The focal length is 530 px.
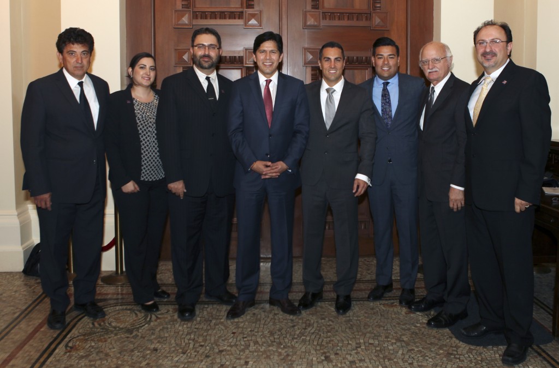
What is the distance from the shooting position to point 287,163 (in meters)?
3.43

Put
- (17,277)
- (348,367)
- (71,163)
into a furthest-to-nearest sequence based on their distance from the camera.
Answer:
(17,277) → (71,163) → (348,367)

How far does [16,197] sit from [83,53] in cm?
183

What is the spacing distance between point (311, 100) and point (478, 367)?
1.93 metres

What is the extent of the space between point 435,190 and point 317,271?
3.22 ft

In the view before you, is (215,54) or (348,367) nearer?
(348,367)

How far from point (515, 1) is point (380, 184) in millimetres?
2167

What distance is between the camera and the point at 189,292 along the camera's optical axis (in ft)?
11.8

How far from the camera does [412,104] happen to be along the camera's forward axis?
3.69 meters

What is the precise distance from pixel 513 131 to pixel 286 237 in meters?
1.55

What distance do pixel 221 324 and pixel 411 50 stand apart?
10.0ft

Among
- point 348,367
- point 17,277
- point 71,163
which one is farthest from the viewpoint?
point 17,277

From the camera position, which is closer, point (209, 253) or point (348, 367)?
point (348, 367)

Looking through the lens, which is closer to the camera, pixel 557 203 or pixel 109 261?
pixel 557 203

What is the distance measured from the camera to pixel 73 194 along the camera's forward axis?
3393 mm

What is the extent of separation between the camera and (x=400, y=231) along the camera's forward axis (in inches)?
149

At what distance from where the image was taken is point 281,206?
11.6 feet

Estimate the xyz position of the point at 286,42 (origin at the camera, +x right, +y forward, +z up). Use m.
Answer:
(0.06, 4.91, 1.31)

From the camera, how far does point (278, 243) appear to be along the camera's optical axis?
3.57m

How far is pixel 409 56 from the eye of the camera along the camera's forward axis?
4.92m

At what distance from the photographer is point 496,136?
9.29 ft

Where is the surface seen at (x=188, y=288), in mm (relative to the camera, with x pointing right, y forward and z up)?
(-615, 3590, -702)

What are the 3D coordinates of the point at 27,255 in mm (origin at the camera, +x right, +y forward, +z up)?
(-2175, 4605, -622)
